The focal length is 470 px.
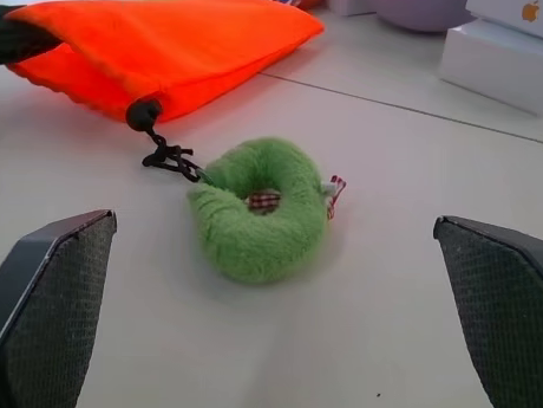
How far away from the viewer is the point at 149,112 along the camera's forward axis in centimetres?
24.6

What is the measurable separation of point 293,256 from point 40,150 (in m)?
0.159

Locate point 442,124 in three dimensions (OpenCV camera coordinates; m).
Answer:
(0.099, -0.046, 0.282)

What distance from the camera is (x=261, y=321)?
0.524ft

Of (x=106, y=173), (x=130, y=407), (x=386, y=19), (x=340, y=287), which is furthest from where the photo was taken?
(x=386, y=19)

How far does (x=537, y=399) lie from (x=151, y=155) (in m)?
0.199

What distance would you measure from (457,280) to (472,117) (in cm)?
22.0

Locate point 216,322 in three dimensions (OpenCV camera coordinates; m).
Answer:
(-0.019, 0.040, 0.159)

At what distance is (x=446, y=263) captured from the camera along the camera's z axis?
0.336 feet

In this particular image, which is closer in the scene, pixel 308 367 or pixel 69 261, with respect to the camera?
pixel 69 261

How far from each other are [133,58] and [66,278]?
0.212m

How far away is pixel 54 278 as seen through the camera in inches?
2.67

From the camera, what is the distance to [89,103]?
10.42 inches

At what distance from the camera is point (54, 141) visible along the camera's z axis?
0.831ft

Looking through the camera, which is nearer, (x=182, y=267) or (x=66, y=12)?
(x=182, y=267)

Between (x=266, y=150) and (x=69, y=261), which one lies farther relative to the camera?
(x=266, y=150)

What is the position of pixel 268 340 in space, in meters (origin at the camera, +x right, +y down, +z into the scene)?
(-0.001, 0.045, 0.154)

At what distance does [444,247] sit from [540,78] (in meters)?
0.236

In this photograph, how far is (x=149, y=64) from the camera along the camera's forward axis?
260mm

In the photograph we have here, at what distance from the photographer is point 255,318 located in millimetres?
161

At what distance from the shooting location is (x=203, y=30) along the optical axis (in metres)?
0.308

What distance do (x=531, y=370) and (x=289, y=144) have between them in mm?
154

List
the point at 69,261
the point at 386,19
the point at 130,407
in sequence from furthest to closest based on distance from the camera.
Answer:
the point at 386,19 → the point at 130,407 → the point at 69,261
